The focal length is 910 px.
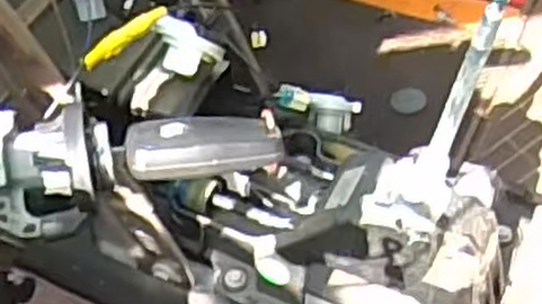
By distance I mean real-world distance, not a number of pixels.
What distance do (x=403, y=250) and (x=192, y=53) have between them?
0.206 meters

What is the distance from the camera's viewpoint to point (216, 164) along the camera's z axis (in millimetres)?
367

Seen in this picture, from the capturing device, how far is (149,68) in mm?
687

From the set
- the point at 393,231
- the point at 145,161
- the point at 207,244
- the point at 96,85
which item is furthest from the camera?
the point at 207,244

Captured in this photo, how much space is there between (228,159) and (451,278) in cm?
31.2

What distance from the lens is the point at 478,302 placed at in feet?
2.174

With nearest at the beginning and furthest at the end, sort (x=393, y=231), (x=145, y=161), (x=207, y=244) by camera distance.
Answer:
1. (x=145, y=161)
2. (x=393, y=231)
3. (x=207, y=244)

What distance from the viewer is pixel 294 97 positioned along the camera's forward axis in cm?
78.6

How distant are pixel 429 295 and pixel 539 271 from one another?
0.513 ft

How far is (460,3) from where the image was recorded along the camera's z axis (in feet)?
3.495

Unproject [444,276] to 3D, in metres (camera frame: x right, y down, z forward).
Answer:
(0.122, 0.088, 0.635)

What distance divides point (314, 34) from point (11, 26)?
547mm

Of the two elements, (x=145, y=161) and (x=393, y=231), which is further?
(x=393, y=231)

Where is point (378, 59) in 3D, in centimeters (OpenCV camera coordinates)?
(12.3, -10.7, 104.9)

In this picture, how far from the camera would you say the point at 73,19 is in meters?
0.646

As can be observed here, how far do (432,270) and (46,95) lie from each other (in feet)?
0.966

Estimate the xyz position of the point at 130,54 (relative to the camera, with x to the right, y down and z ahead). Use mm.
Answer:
(-106, -73, 693)

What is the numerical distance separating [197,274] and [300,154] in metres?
0.143

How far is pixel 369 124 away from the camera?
97.1 cm

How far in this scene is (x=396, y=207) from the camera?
61.5 cm

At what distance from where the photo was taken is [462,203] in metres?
0.652

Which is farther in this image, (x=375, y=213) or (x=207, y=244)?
(x=207, y=244)

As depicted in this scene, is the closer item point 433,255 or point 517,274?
point 433,255
